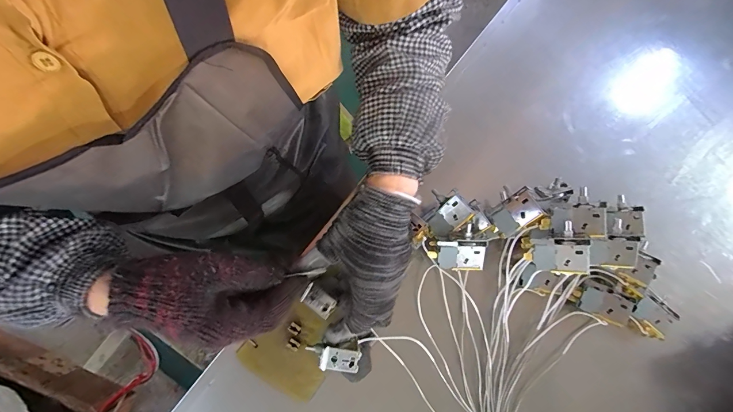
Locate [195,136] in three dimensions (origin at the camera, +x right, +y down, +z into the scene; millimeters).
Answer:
(-116, -47, 227)

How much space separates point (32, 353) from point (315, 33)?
0.675m

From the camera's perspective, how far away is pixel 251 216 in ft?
1.336

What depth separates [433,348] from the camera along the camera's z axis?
15.72 inches

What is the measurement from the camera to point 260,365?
385 millimetres

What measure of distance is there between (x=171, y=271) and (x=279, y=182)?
0.201 m

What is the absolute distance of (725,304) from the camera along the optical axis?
0.450 m

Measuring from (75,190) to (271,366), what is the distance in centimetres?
27.4

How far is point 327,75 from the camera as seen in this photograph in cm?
28.3

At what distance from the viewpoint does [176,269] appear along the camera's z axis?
0.265 meters

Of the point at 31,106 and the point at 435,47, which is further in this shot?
the point at 435,47

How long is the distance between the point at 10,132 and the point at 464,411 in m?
0.459

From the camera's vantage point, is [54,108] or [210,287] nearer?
[54,108]

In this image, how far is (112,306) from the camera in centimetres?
25.2

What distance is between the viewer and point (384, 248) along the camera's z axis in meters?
0.298

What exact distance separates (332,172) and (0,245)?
36.2 centimetres

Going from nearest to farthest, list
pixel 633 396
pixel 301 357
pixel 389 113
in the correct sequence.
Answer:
1. pixel 389 113
2. pixel 301 357
3. pixel 633 396

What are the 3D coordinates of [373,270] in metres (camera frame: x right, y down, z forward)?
(0.006, 0.056, 0.291)

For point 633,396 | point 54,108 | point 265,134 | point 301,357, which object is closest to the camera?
point 54,108

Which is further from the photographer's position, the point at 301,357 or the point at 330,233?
the point at 301,357

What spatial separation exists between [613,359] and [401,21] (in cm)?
47.9

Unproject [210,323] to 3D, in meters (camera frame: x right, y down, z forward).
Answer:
(-0.122, 0.091, 0.262)

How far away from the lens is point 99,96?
189 millimetres
